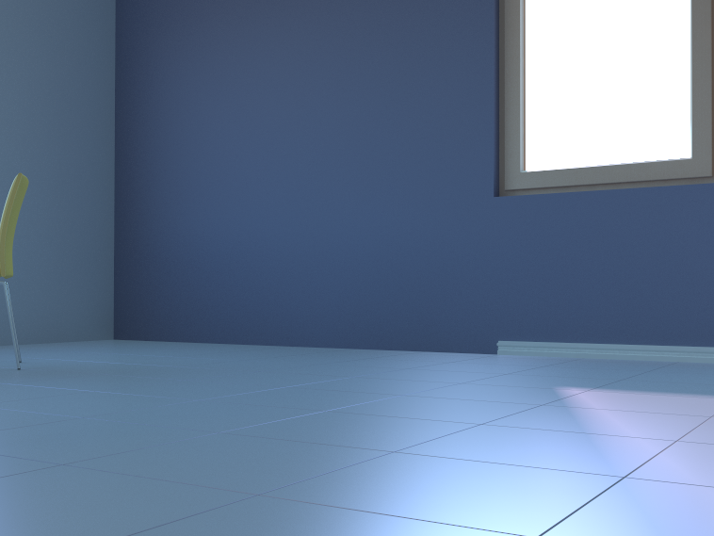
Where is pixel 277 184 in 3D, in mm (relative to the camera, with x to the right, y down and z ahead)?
(-418, -442, 4447)

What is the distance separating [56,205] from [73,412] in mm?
3127

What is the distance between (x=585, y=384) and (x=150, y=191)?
324 centimetres

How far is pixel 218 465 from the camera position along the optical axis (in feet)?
4.25

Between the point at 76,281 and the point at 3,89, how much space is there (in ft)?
3.64

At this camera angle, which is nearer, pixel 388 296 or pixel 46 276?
pixel 388 296

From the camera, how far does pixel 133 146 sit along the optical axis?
5.05 meters

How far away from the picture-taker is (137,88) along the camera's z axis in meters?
5.04

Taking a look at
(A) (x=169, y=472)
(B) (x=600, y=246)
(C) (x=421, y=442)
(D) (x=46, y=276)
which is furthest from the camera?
(D) (x=46, y=276)

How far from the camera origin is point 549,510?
3.31 feet

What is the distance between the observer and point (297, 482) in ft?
3.86

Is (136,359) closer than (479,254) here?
Yes

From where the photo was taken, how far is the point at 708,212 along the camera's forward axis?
10.7 feet

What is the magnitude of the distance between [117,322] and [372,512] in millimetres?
4325

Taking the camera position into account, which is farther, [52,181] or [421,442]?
[52,181]

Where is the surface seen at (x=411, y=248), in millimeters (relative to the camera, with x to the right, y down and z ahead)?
(260, -94, 3994)

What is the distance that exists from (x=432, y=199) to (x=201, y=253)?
58.4 inches

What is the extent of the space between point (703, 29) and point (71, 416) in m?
2.82

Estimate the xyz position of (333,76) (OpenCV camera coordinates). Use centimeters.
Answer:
(-12, -97, 427)

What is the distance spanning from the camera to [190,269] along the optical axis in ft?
15.6

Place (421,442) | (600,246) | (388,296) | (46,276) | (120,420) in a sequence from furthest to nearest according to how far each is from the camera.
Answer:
(46,276) > (388,296) > (600,246) > (120,420) > (421,442)

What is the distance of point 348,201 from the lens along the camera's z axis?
4.20 meters

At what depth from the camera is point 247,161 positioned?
15.0 ft
